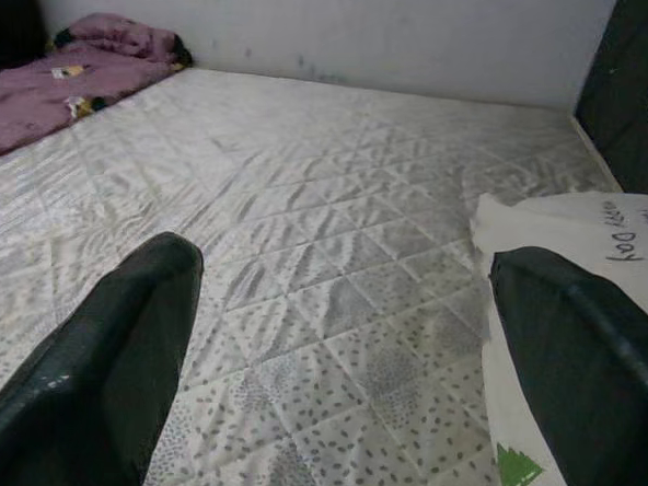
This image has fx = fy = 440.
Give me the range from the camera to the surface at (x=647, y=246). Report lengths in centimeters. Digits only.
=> 49.2
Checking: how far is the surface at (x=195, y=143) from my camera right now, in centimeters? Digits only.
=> 103.2
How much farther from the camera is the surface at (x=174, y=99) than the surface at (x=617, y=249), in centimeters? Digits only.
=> 77.5
